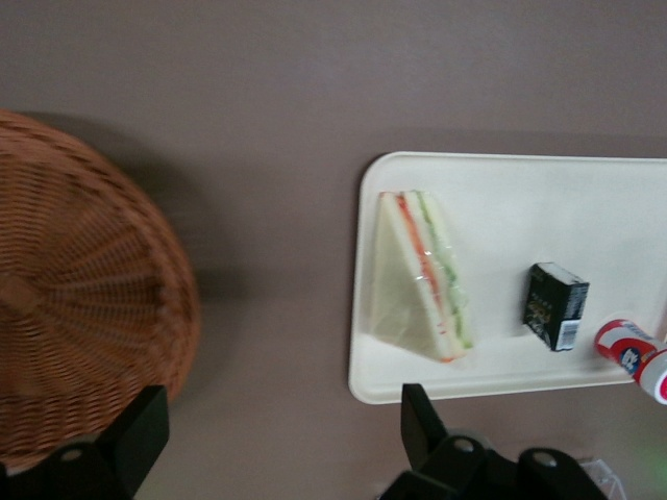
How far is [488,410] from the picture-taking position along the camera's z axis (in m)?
0.478

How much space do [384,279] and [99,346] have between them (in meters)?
0.263

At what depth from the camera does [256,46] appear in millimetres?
306

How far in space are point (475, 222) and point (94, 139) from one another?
334mm

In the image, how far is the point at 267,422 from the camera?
1.422ft

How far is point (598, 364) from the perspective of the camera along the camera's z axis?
0.480 m

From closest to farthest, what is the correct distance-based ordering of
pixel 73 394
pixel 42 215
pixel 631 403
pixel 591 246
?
pixel 42 215, pixel 73 394, pixel 591 246, pixel 631 403

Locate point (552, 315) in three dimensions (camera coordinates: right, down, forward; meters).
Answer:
(0.208, 0.057, 0.385)

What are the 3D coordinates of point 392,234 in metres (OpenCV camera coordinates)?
(0.052, -0.019, 0.372)

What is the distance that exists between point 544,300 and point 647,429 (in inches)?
12.39

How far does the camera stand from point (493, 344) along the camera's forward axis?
0.443m

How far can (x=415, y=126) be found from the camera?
34.7 cm

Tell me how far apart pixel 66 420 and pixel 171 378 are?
0.115m

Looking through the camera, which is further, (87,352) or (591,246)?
(591,246)

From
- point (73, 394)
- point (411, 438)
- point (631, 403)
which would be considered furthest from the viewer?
point (631, 403)

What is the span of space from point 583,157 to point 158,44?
1.240ft

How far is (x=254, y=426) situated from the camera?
1.419 feet

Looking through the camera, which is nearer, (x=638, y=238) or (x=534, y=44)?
(x=534, y=44)

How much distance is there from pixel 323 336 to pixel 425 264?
12.5 cm

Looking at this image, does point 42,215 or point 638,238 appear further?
point 638,238

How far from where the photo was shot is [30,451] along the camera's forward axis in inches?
13.61

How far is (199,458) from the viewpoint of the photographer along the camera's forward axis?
1.432 ft

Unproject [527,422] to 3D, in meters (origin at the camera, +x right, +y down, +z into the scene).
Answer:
(0.237, 0.206, 0.496)
